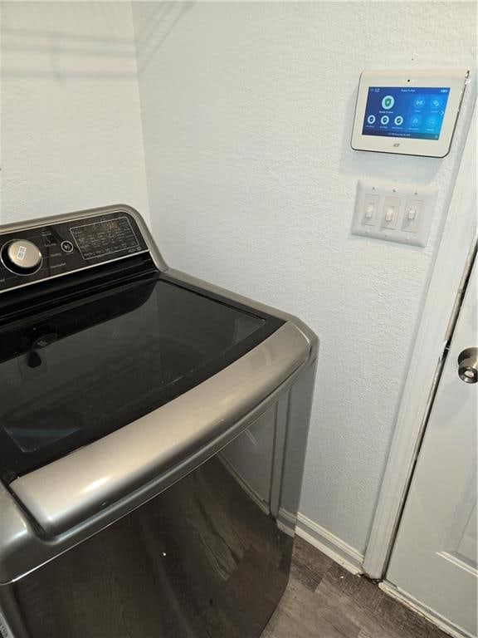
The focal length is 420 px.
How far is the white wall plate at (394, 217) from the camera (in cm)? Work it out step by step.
Opposite edges: (354, 206), (433, 218)
Real span: about 17.0 cm
Span in pixels = sqrt((433 - 354)^2 + (218 - 206)^2) = 80 px
Distance from the camera = focal length * real span / span in pixels = 420 * 17.0 / 80 = 89.2 cm
